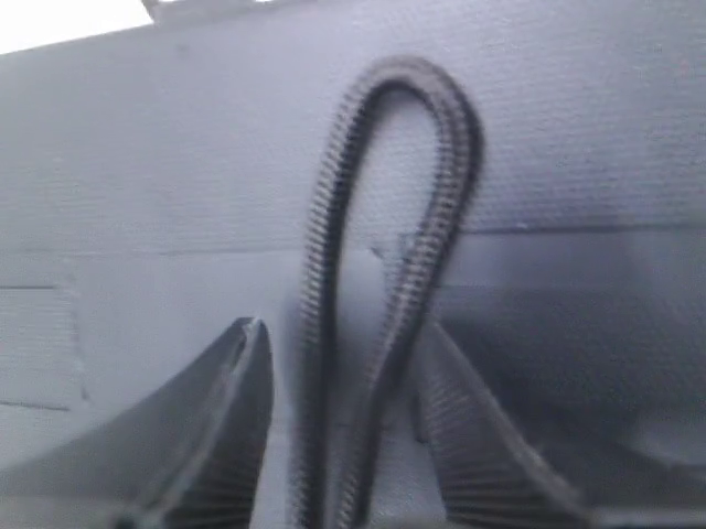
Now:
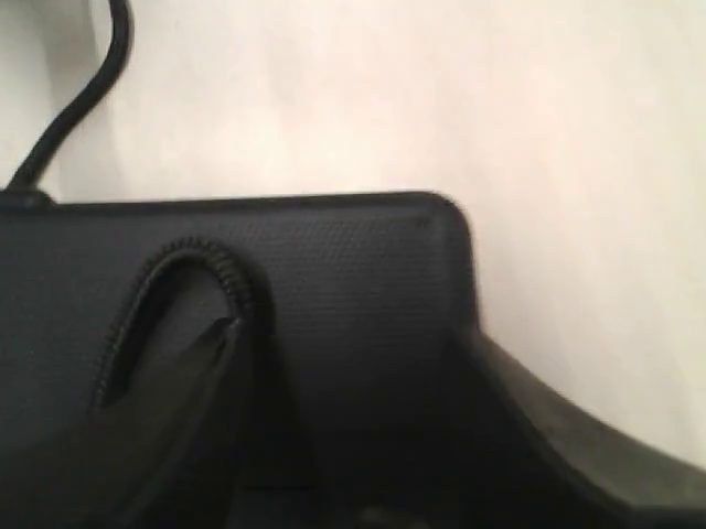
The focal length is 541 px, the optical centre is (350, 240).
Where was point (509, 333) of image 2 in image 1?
out of view
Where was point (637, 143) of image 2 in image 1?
out of view
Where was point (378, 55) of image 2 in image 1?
out of view
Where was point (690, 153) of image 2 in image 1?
out of view
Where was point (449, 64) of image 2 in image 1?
out of view
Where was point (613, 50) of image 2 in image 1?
out of view
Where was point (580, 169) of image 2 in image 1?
out of view
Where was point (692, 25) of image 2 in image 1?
out of view
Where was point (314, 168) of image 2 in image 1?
out of view
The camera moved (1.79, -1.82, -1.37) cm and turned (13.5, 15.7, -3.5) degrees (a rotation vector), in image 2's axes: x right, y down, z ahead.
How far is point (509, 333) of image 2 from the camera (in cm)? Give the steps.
Match in image 1: out of view, so can't triangulate
Depth by eye ~ 18.9 cm
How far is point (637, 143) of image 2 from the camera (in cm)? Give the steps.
Match in image 1: out of view, so can't triangulate
Depth by eye ~ 19.2 cm
